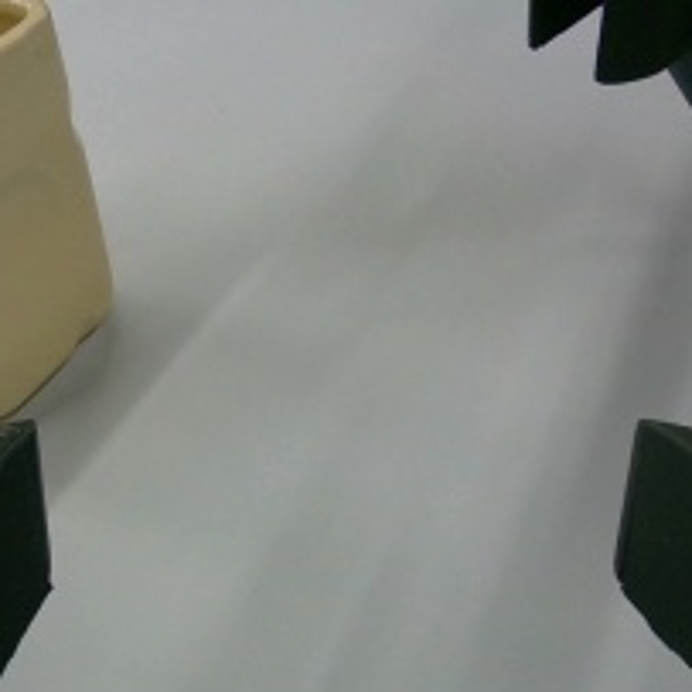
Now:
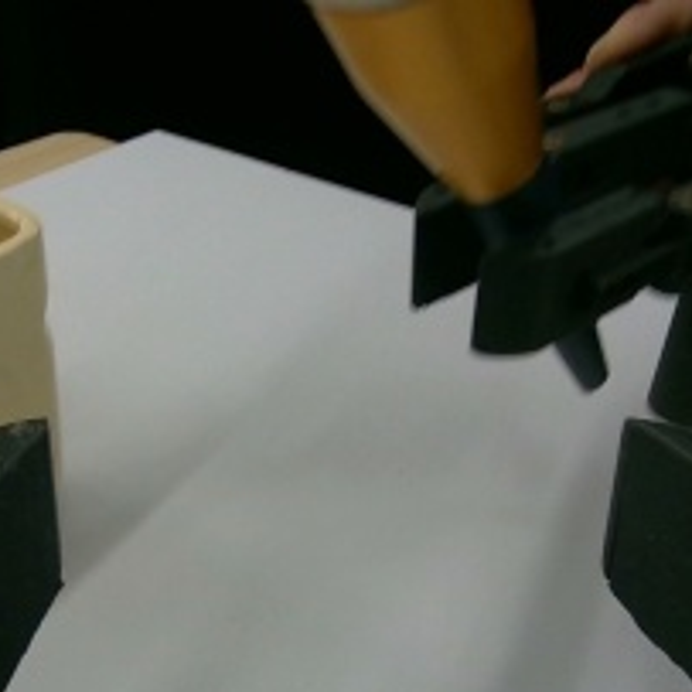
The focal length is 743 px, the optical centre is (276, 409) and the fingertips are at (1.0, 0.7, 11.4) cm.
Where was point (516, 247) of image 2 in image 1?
out of view
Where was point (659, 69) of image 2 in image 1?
out of view
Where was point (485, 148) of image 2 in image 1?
out of view
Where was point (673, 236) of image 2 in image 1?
out of view
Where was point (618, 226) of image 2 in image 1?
out of view
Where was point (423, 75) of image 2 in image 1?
out of view
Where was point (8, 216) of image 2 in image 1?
[12, 3]
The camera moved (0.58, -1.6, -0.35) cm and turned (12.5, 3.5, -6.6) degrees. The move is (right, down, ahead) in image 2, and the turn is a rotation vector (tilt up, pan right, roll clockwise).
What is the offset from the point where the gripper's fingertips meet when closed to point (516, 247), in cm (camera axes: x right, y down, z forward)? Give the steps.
Match in image 1: out of view, so can't triangulate
Depth ≈ 13.1 cm
Right of the camera = (x - centre x) × depth / focal length = (516 - 276) × 13.1 / 743 = 4.2 cm
Down from the camera = (y - centre y) × depth / focal length = (247 - 409) × 13.1 / 743 = -2.9 cm
Offset = (right, down, depth) - fingertips = (4.2, -2.9, 13.1) - (1.0, 0.7, 11.4) = (3.2, -3.6, 1.7) cm
Between the fingers? no
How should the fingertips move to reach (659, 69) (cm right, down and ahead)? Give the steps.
Match in image 1: out of view, so can't triangulate
Depth ≈ 18.5 cm
Right of the camera ≈ 9.7 cm
Down from the camera ≈ -8.6 cm
Offset = (right, down, depth) - fingertips = (9.7, -8.6, 18.5) - (1.0, 0.7, 11.4) = (8.7, -9.3, 7.1) cm
Between the fingers? no
